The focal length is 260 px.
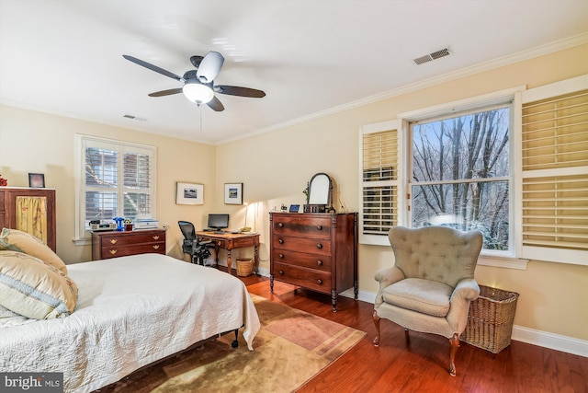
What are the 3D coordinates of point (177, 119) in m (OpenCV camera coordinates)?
(-1.89, -1.26, 4.29)

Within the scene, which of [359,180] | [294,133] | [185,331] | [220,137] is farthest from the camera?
[220,137]

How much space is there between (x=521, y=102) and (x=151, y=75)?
12.2 feet

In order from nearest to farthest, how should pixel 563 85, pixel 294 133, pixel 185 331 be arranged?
pixel 185 331, pixel 563 85, pixel 294 133

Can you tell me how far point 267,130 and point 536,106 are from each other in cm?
362

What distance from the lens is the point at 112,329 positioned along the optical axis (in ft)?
5.05

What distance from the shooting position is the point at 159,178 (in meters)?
5.00

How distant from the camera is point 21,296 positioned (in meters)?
1.42

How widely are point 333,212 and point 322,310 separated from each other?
1.21 meters

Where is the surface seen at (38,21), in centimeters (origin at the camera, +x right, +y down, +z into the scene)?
(-194, -133, 200)

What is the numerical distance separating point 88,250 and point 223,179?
261cm

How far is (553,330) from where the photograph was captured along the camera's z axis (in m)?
2.34

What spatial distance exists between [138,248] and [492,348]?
4730 mm

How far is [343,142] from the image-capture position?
149 inches

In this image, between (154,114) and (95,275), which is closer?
(95,275)

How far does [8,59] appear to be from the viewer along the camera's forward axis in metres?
2.50

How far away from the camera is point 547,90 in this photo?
236 centimetres

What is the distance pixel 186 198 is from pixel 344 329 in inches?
158

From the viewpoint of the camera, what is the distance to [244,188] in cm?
525

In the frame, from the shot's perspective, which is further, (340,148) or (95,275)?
(340,148)

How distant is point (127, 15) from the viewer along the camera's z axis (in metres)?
1.95

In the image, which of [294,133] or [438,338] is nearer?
[438,338]

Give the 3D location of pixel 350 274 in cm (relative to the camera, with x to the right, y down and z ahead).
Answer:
(74, 103, 346)
